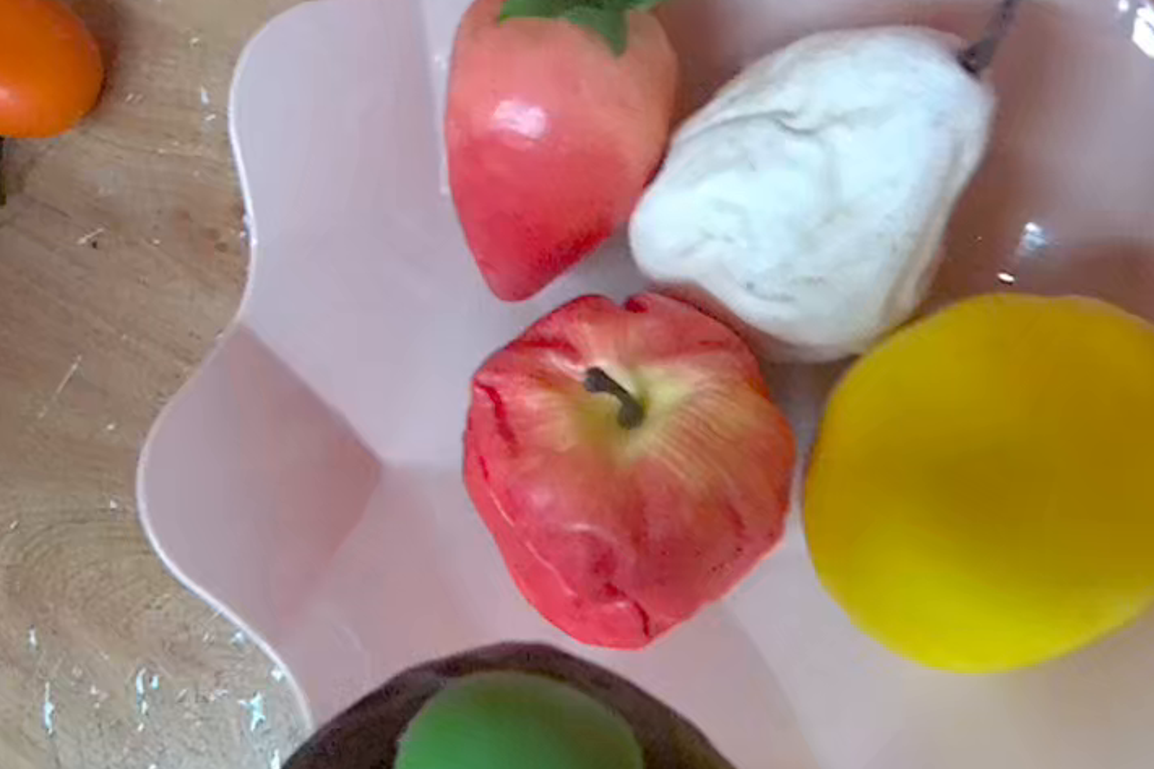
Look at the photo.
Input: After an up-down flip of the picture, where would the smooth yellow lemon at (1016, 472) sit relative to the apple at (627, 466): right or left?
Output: right
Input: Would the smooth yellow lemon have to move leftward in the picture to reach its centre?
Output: yes
